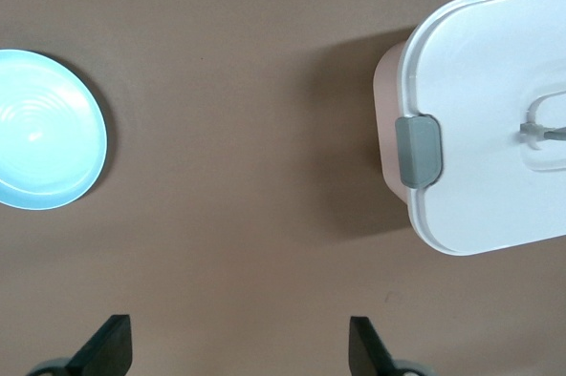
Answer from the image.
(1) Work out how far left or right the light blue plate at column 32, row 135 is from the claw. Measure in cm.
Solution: Just about 26.7 centimetres left.
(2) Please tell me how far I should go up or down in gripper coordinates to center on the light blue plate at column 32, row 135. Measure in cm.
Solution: It's 11.1 centimetres up.
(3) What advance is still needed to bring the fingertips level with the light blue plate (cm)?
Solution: 28.6 centimetres more.
